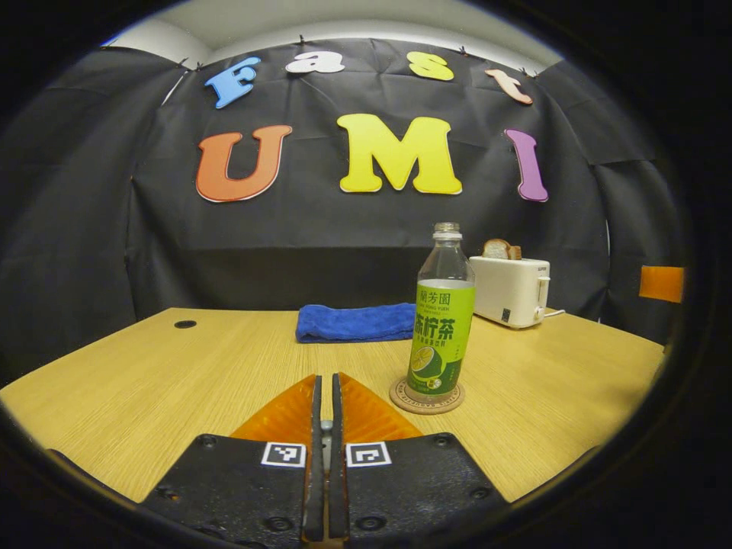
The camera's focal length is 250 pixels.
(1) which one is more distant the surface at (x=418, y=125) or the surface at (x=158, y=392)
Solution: the surface at (x=418, y=125)
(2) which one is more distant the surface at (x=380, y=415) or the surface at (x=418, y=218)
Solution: the surface at (x=418, y=218)
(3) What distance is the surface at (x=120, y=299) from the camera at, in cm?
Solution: 46.1 cm
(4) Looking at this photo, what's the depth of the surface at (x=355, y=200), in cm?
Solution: 59.8 cm
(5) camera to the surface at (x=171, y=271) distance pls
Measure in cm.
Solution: 56.1 cm
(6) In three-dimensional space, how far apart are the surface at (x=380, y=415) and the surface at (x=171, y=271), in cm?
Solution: 75.8 cm
